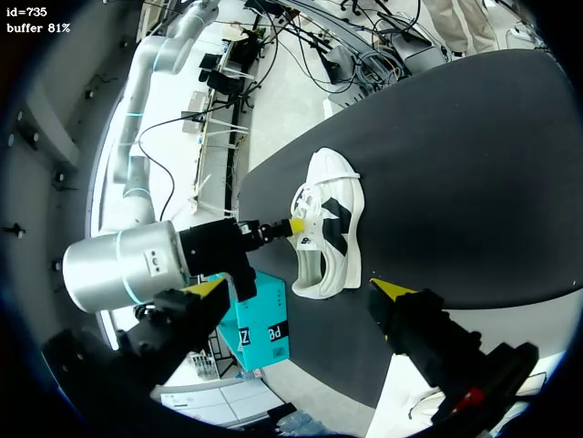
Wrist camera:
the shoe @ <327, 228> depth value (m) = 0.313
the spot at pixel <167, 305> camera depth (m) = 0.060
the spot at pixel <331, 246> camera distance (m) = 0.305
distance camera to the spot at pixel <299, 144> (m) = 0.516
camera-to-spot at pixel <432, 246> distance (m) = 0.233
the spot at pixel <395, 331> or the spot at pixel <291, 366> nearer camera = spot at pixel <395, 331>
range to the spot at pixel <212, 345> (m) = 2.829
